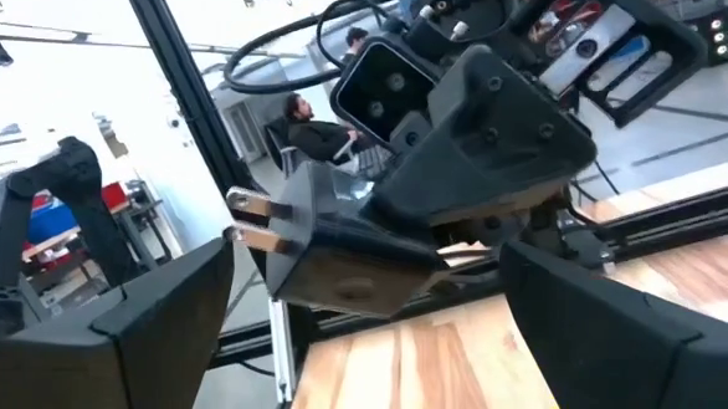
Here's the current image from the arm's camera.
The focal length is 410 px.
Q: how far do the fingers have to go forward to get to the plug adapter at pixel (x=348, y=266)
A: Around 0.006 m forward.
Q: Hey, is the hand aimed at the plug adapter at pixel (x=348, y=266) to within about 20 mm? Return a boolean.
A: True
